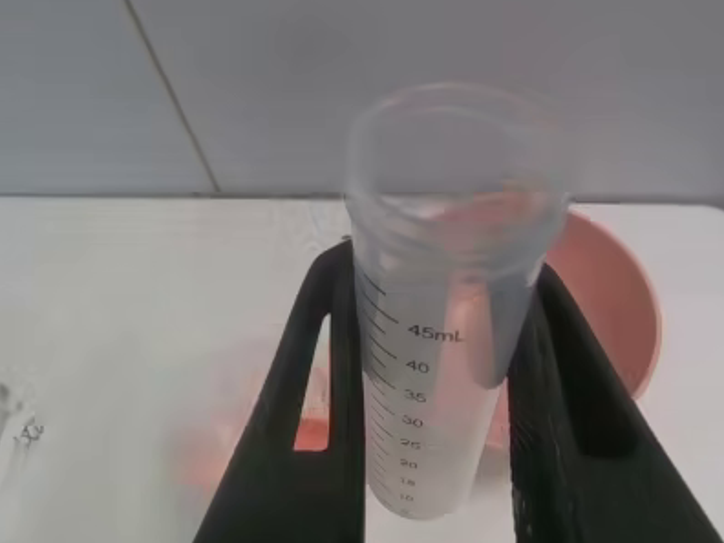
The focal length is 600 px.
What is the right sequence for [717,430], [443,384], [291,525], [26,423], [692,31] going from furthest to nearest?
[26,423] > [717,430] > [692,31] > [443,384] > [291,525]

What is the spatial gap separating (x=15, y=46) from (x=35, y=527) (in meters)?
0.291

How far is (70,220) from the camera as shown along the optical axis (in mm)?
481

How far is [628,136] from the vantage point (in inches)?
14.74

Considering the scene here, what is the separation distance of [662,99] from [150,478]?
1.248ft

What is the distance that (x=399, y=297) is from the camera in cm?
10.0

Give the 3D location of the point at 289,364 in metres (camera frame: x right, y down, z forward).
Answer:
(-0.012, 0.015, 0.096)

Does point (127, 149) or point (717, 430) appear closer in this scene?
point (717, 430)

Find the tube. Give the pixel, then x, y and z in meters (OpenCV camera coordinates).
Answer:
(430, 361), at (0.013, 0.016, 0.107)

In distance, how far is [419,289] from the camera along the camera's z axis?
9.7cm

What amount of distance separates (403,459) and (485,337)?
0.144 ft

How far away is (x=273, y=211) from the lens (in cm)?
46.0

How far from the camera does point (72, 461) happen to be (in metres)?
0.369

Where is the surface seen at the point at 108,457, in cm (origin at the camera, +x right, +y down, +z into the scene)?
(-15.6, 11.5, 36.7)

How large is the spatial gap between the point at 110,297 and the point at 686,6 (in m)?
0.403

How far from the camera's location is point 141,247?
0.457 meters

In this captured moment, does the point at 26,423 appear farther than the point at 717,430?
Yes

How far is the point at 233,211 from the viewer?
465 mm
